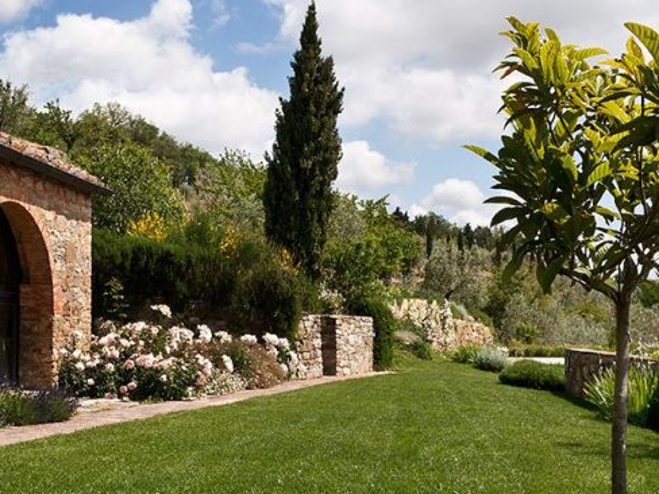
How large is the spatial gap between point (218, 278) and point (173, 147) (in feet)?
130

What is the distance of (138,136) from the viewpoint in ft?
176

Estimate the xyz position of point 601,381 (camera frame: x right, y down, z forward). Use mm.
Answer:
(4629, 2316, 13603)

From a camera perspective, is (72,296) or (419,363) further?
(419,363)

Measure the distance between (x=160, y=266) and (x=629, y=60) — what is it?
12.8 meters

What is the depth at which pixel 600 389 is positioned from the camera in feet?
43.0

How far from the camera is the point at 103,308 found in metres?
15.6

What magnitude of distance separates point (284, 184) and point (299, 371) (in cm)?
777

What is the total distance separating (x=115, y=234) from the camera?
52.0ft

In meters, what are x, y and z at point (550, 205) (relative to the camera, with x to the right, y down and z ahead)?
(1.31, -0.24, 4.79)

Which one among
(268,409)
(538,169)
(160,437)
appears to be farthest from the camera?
(268,409)

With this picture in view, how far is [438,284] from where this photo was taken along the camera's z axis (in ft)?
139

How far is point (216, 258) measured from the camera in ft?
57.6

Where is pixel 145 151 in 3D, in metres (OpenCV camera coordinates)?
(-7.50, -3.84, 31.54)

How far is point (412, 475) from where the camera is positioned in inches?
251

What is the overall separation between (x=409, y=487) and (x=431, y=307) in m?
26.4

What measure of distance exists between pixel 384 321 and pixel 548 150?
19488 mm

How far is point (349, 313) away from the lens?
78.7 ft

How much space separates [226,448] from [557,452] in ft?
11.0

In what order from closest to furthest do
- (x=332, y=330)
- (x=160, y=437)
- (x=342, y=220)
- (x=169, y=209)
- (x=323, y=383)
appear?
1. (x=160, y=437)
2. (x=323, y=383)
3. (x=332, y=330)
4. (x=169, y=209)
5. (x=342, y=220)

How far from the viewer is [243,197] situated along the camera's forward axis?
44.6 m

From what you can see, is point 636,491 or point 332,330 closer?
point 636,491

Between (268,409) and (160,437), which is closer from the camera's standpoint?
(160,437)
